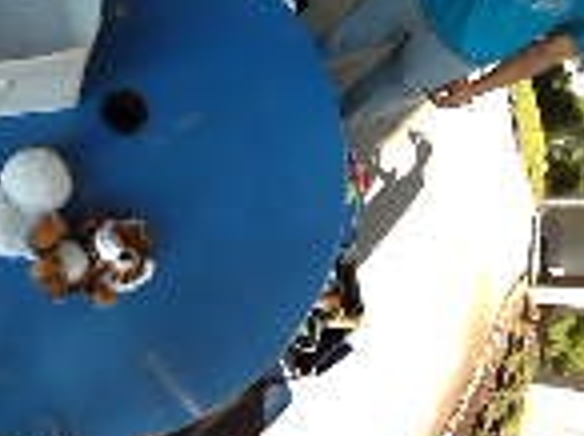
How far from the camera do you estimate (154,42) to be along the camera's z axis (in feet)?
1.390

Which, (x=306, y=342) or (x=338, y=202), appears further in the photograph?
(x=306, y=342)

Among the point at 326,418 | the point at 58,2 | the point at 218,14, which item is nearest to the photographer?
the point at 58,2

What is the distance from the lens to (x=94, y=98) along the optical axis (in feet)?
1.169

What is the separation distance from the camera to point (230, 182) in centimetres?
51.1

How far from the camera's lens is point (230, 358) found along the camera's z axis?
0.493 meters

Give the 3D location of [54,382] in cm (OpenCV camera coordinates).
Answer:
(-31.6, 23.2, 29.1)

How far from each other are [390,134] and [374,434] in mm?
2504

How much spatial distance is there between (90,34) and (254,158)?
1.144 feet

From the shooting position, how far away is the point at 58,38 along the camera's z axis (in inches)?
12.14

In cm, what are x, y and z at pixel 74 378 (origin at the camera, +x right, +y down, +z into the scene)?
(-29.4, 22.9, 31.1)

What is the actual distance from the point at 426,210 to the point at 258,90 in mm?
2739

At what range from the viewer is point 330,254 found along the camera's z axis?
0.677m

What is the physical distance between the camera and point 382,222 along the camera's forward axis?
7.588 ft

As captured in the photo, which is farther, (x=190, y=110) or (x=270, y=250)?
(x=270, y=250)

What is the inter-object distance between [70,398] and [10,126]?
0.401 meters

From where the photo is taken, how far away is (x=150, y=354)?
39.6 centimetres

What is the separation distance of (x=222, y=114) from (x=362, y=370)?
2.226 metres

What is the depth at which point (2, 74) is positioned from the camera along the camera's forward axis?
0.184 metres

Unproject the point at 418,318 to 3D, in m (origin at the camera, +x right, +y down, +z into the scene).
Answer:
(1.226, 0.909, 2.757)

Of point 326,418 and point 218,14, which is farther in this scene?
point 326,418

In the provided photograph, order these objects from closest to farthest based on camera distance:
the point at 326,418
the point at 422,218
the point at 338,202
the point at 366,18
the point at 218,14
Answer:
the point at 218,14 → the point at 338,202 → the point at 366,18 → the point at 326,418 → the point at 422,218

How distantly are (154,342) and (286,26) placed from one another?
2.299 feet
